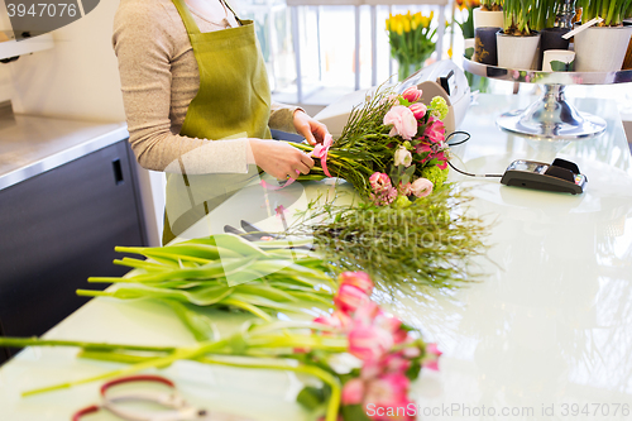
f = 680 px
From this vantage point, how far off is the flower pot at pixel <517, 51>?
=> around 1.879 m
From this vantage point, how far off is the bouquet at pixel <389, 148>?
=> around 1.466 m
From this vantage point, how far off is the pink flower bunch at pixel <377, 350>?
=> around 0.874 m
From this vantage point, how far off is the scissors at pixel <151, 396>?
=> around 0.951 m
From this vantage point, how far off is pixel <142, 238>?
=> around 2.539 m
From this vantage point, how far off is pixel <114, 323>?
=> around 1.119 m
